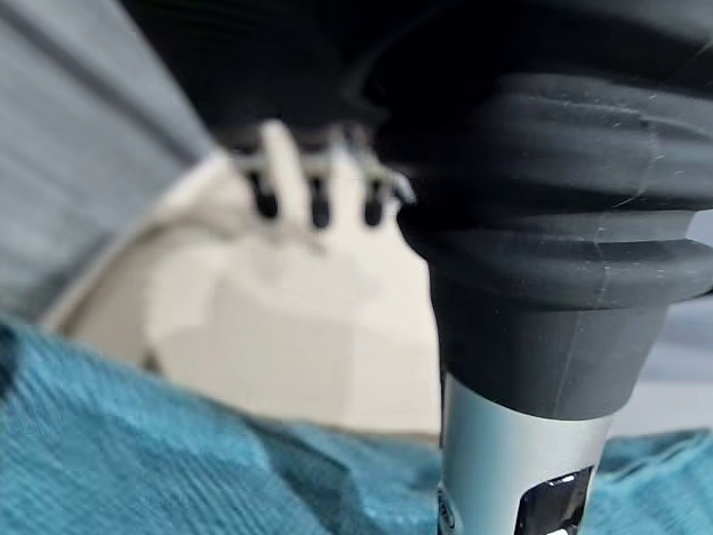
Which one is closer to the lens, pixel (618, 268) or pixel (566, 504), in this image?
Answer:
pixel (618, 268)
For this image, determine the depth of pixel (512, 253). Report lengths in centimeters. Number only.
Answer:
6
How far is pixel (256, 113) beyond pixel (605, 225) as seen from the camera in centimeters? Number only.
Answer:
3
